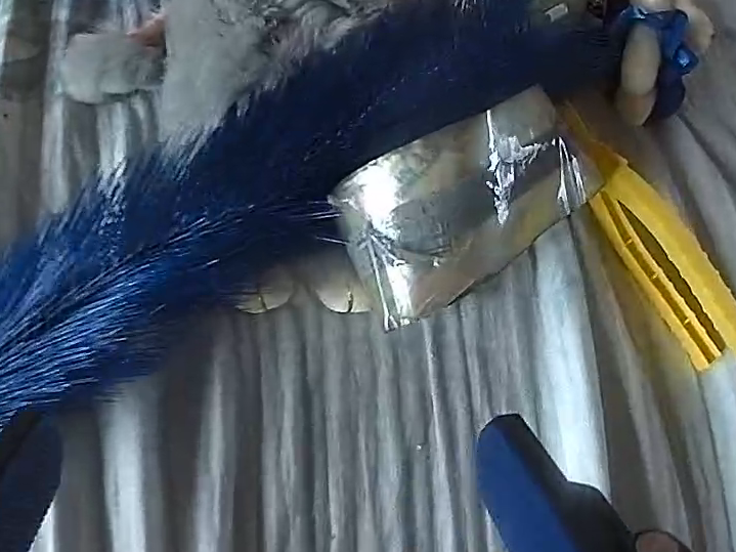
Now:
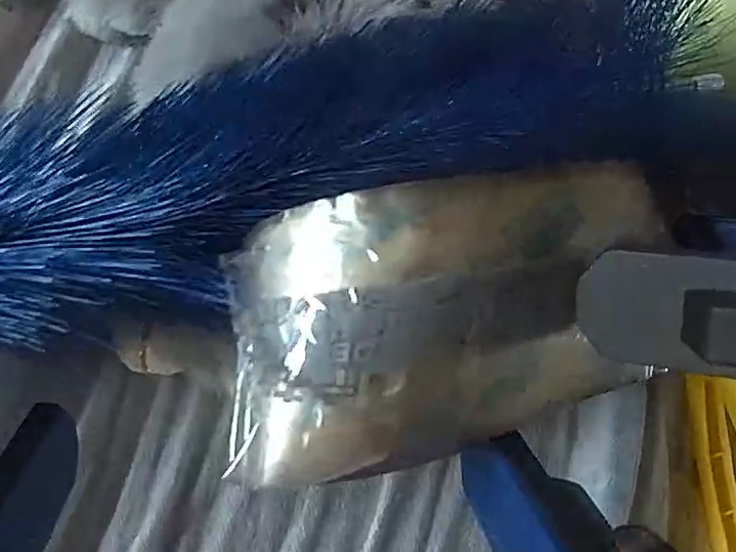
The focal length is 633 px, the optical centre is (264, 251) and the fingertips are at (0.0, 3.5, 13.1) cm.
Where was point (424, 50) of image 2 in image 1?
[374, 48]
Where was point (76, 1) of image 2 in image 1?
[69, 79]
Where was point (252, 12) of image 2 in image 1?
[248, 52]
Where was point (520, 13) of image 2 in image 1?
[422, 6]
